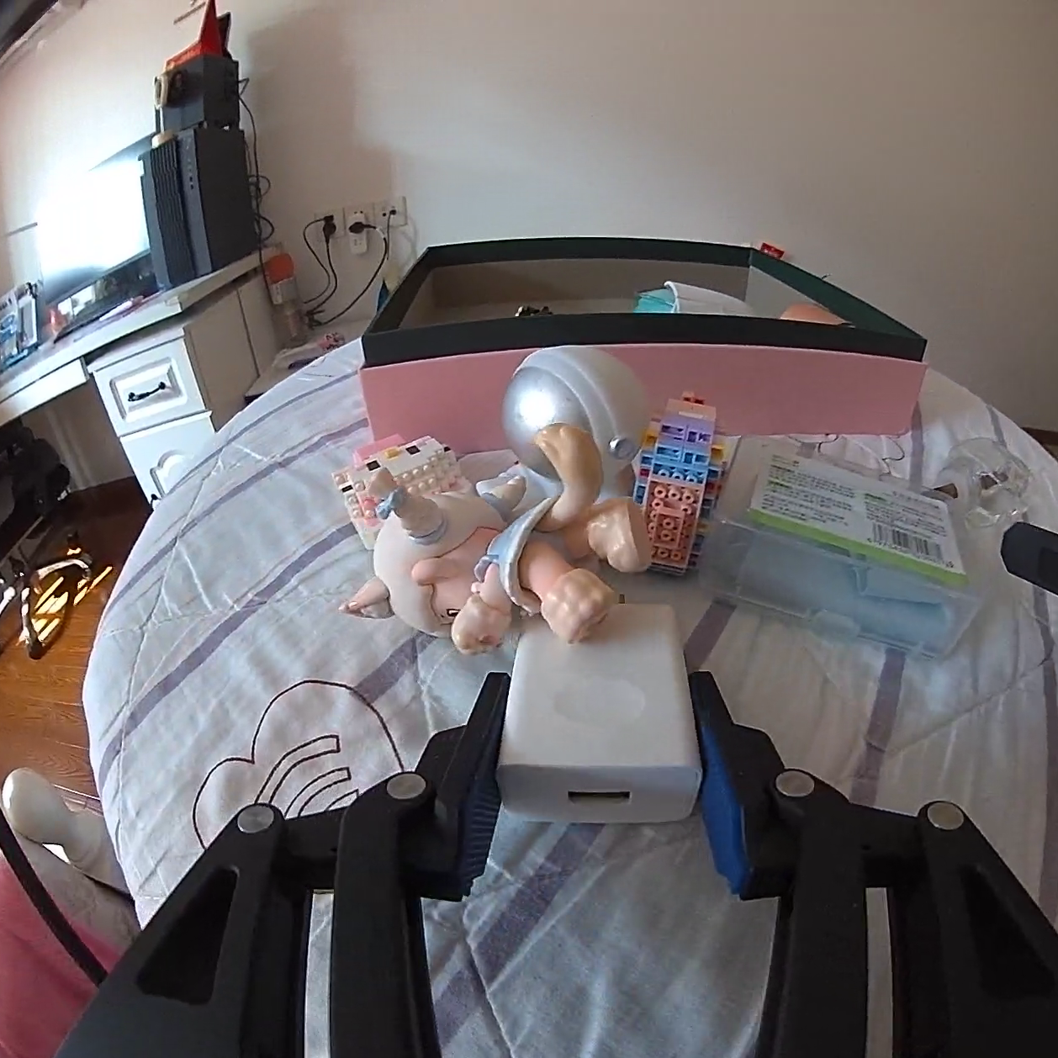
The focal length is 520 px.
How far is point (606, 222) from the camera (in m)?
1.19
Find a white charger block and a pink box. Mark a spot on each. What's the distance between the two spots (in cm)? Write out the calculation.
White charger block: at (599, 722), depth ≈ 9.6 cm
Pink box: at (763, 388), depth ≈ 22.2 cm
Gap in the image plane ≈ 13.3 cm
Depth gap = 22.2 − 9.6 = 12.6 cm
Straight-line distance = √(gap in the image plane² + depth gap²) = √(13.3² + 12.6²) = 18.3 cm
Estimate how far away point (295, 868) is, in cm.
6.0
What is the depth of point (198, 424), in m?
0.81
